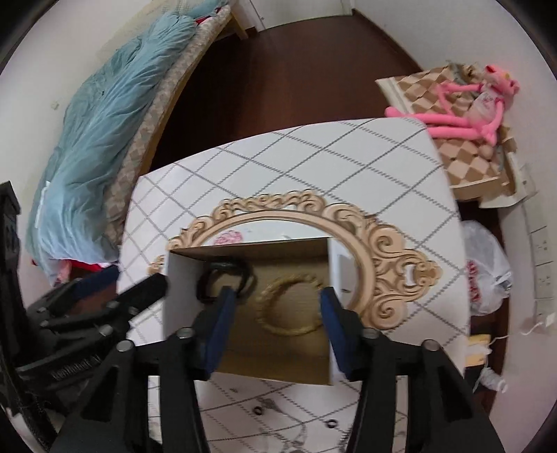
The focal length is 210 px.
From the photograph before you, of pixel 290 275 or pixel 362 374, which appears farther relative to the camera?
pixel 290 275

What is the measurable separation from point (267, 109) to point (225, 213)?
89.1cm

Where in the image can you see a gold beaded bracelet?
(289,303)

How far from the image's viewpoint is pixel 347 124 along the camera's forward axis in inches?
10.49

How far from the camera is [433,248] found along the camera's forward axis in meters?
0.193

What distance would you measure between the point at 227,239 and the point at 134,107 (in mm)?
573

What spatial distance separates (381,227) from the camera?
22.0cm

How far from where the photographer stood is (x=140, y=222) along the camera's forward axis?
1.180 ft

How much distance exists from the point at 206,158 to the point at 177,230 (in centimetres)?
13.2

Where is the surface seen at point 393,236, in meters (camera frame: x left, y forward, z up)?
(-0.128, 0.213, 0.000)

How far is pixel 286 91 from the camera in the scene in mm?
948

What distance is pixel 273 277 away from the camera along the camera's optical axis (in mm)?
243

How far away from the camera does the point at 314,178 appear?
261 millimetres

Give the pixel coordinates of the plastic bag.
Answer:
(487, 268)

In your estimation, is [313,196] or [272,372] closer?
[272,372]

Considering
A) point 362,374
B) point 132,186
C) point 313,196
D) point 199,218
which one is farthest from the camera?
point 132,186

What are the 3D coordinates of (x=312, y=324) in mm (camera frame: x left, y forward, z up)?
(-38, 216, -94)

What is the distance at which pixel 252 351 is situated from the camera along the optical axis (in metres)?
0.229

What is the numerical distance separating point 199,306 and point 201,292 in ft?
0.067
